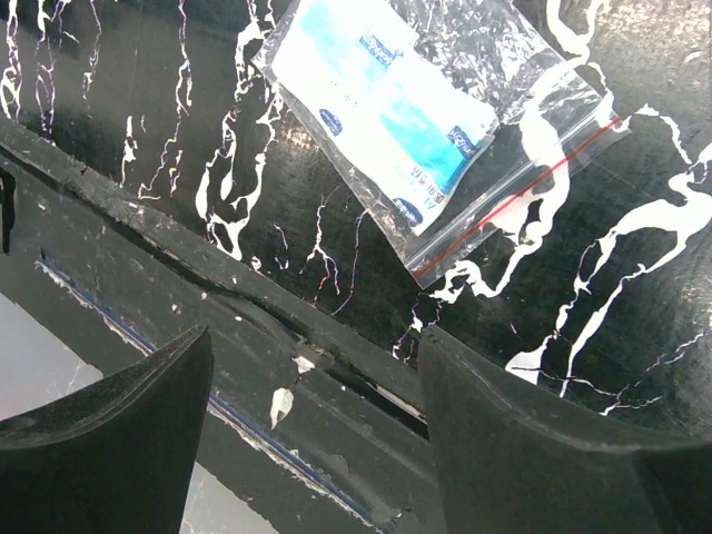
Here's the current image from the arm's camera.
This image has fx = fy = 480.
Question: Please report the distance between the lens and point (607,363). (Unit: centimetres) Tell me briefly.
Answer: About 17.7 cm from the camera.

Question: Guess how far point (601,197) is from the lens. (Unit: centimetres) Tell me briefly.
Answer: 16.6 cm.

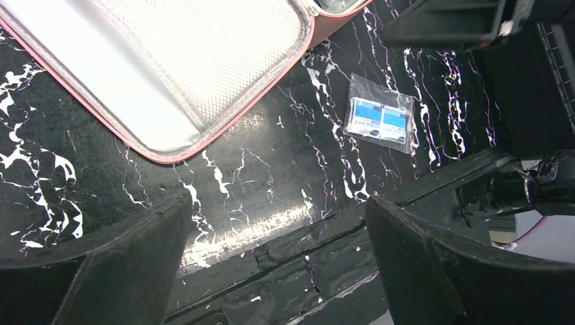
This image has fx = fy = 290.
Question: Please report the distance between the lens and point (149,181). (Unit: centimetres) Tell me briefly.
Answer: About 29.3 cm from the camera.

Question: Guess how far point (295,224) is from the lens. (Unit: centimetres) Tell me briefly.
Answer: 35.6 cm.

